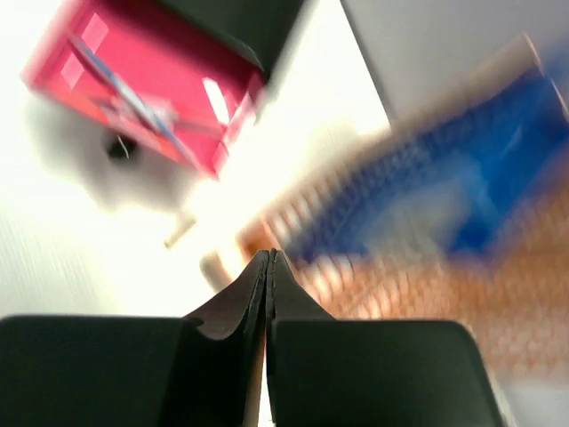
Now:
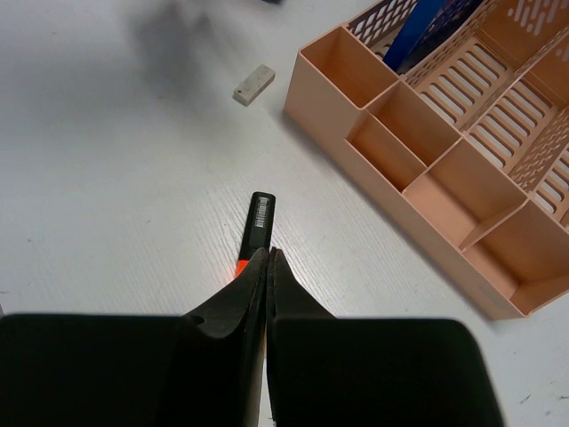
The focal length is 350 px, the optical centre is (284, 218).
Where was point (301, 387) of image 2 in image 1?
on the gripper
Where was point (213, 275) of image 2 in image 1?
hidden
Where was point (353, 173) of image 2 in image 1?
hidden
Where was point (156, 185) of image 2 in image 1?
hidden
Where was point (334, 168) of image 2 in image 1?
hidden
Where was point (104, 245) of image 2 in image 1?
hidden
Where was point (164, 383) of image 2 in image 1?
on the gripper
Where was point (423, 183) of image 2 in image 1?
hidden
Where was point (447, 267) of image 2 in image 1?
hidden
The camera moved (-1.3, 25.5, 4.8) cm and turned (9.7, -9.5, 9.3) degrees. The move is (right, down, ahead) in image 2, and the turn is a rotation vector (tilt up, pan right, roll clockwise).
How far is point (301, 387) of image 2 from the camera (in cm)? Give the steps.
In image 1: it moves with the camera, so can't triangulate
Depth by eye ≈ 3.0 cm
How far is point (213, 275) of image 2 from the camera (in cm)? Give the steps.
In image 1: hidden, so can't triangulate
Depth by eye ≈ 32.5 cm
